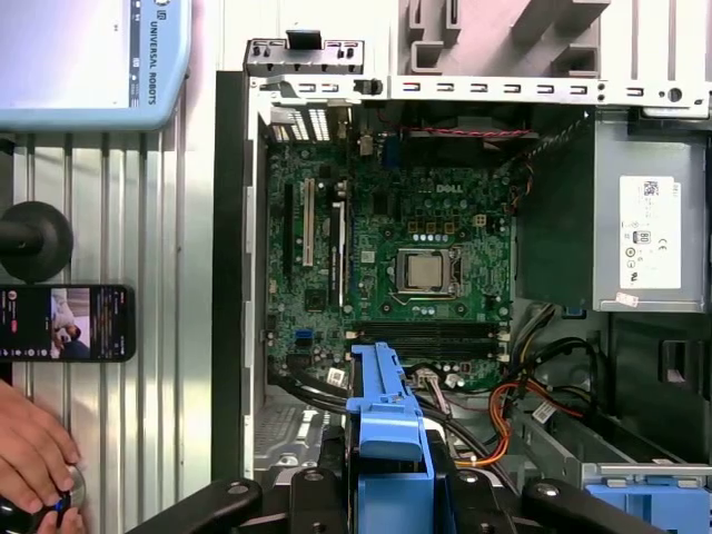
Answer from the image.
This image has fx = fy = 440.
The spot at x=463, y=336 and the motherboard at x=412, y=267 sit about 86 millimeters from each other.
As for the phone at x=67, y=323 and the blue rail at x=388, y=434, the farther away is the phone.
From the blue rail at x=388, y=434 to the phone at x=67, y=323 it is 448 millimeters.
The spot at x=593, y=81 and the spot at x=484, y=261 sit about 196 millimeters from each other.
The picture puts the motherboard at x=412, y=267 at a depth of 438 millimeters.
The offset in depth of the spot at x=463, y=336 relative to the spot at x=593, y=81 is 152 millimeters.
The straight-line distance between the spot at x=539, y=247 and the spot at x=422, y=460 is 319 millimeters.
The nearer to the camera, of the spot at x=422, y=460 and the spot at x=484, y=261, is the spot at x=422, y=460.
